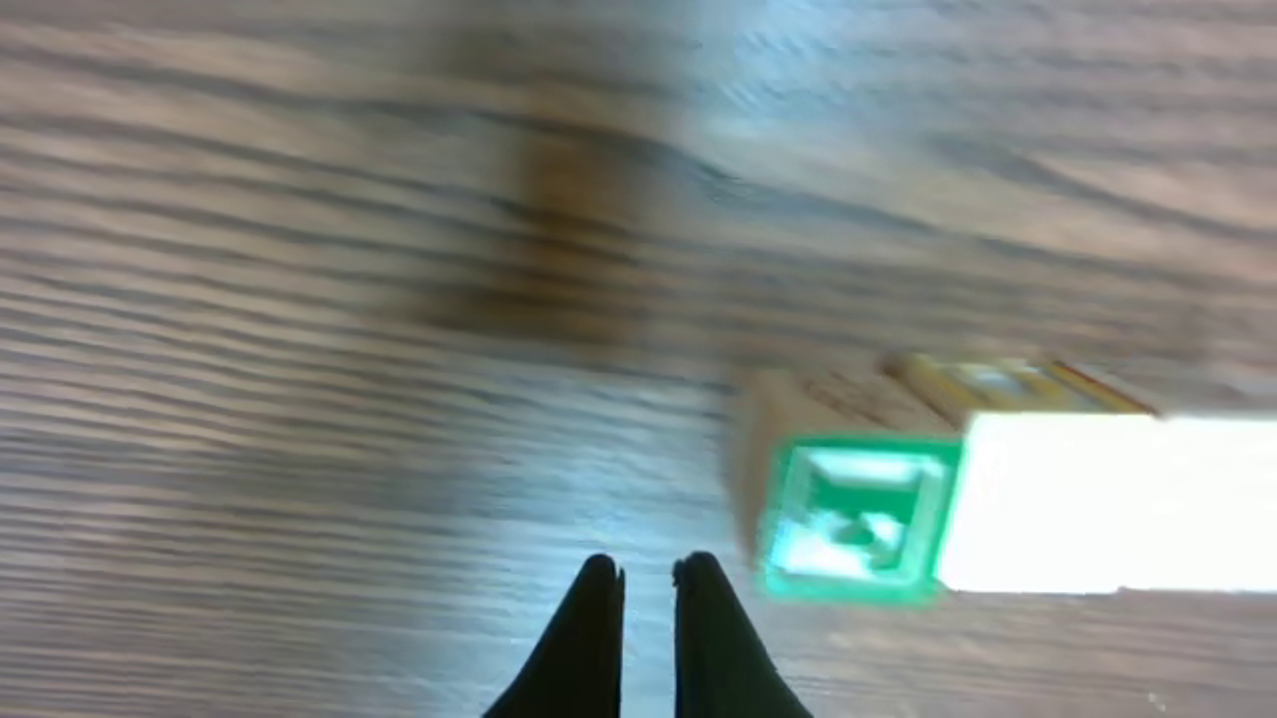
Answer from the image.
Q: Across, is the green-bordered block bigger than 1.6 cm? Answer in JSON.
A: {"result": true}
